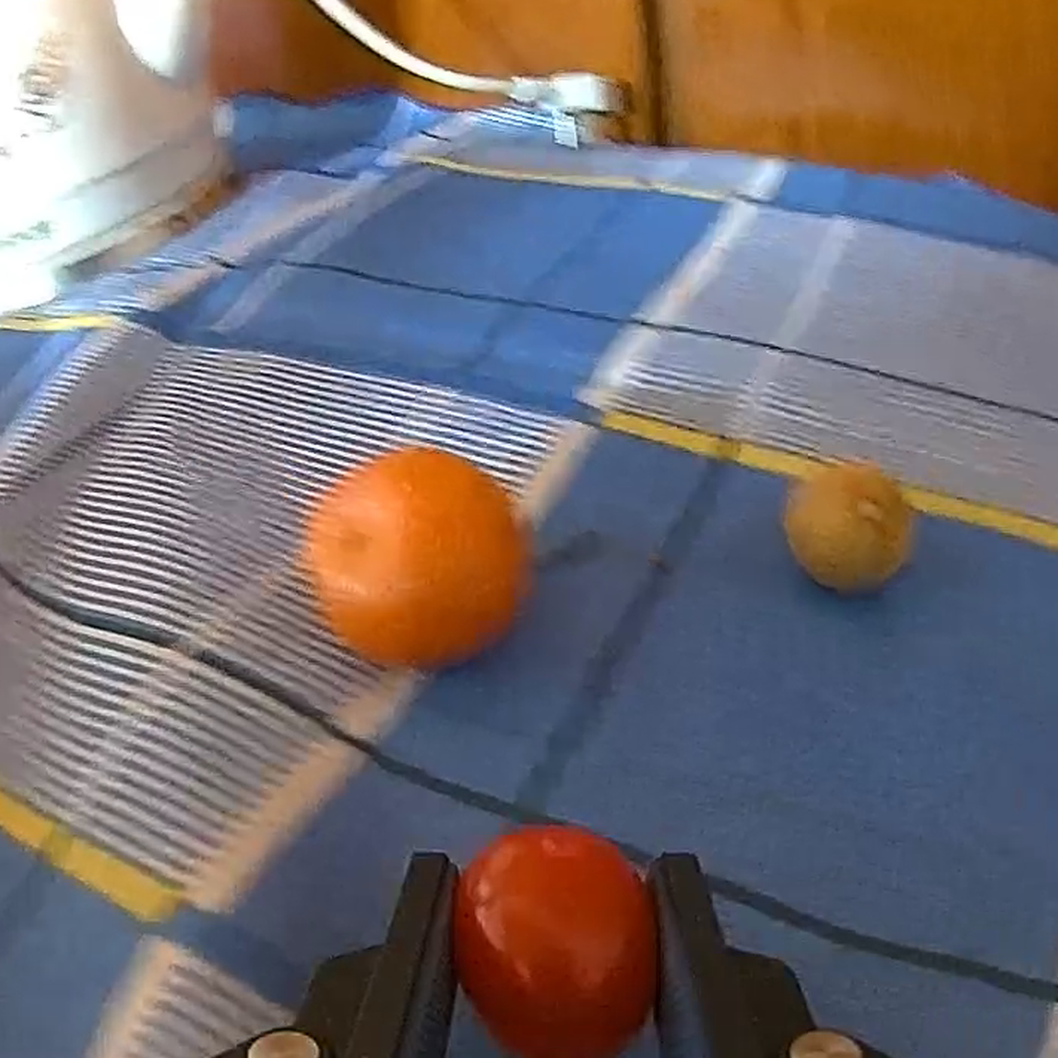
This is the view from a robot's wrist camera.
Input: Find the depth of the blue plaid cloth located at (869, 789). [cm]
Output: Close to 15.0 centimetres.
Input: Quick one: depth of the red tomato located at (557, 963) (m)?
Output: I'd say 0.102 metres.
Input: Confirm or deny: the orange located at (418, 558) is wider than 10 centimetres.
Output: Nope.
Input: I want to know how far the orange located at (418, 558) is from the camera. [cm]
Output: Approximately 15.6 centimetres.
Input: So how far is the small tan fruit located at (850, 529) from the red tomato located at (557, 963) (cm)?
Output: Looks like 10.7 centimetres.
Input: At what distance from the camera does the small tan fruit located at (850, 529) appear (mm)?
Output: Its depth is about 170 millimetres.
